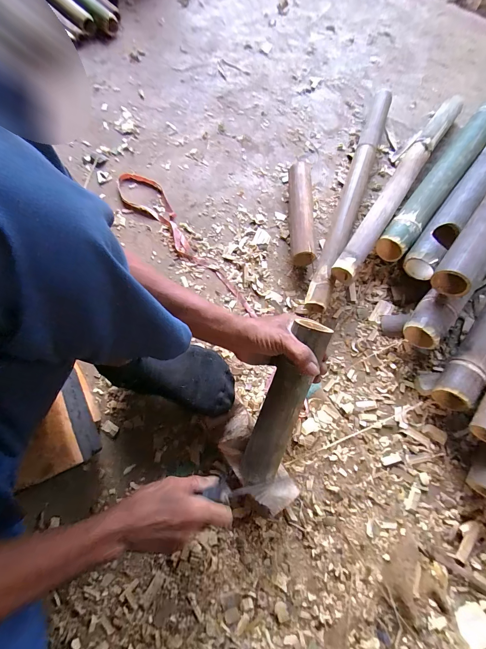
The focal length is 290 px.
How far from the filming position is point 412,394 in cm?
54.6

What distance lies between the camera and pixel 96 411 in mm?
544

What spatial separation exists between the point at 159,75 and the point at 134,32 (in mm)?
236

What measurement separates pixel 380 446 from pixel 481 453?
0.555ft

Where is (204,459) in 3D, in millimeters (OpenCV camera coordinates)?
(-69, 237, 513)

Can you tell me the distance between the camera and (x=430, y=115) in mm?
767

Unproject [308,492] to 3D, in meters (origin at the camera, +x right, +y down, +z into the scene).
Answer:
(0.110, 0.282, 0.490)

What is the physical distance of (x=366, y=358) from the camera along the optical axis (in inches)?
22.47

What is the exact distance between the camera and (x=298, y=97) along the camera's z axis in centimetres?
79.3

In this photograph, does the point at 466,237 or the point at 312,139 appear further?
the point at 312,139

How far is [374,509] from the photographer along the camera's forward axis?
18.97 inches

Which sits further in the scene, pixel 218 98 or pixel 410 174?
pixel 218 98

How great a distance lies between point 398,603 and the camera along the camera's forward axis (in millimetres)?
426

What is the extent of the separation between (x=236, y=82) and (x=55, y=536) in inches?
42.01

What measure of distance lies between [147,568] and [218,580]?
0.115 meters

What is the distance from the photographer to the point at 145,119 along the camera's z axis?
30.81 inches

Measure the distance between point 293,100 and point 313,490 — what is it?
93.7cm

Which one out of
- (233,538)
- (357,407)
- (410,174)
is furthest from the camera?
(410,174)

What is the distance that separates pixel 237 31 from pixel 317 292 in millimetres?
880

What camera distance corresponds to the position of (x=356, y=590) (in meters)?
0.443

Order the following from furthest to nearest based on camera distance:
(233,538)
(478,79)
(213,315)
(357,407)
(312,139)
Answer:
(478,79), (312,139), (357,407), (233,538), (213,315)

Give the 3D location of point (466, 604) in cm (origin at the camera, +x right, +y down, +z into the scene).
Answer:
(33.3, 41.6, 43.3)

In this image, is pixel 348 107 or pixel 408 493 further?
pixel 348 107
